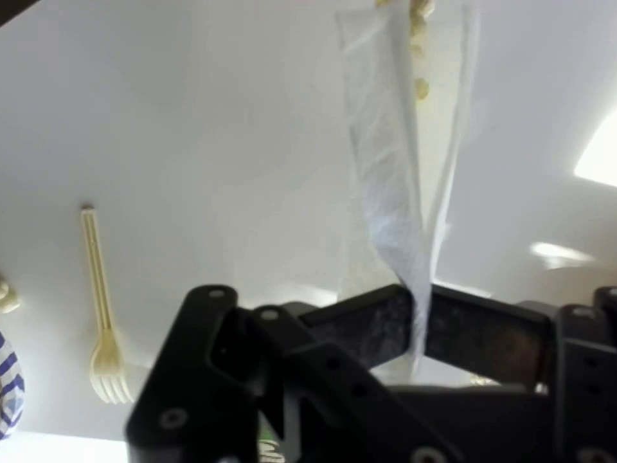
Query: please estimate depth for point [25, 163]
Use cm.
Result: Depth: 30 centimeters.
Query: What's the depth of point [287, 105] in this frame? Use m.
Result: Around 0.28 meters.
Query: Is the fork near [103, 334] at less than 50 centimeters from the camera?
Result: yes
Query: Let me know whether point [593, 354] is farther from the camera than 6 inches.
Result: no
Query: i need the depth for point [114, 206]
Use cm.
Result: Its depth is about 30 centimeters.
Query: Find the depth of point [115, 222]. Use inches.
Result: It's 12 inches away.
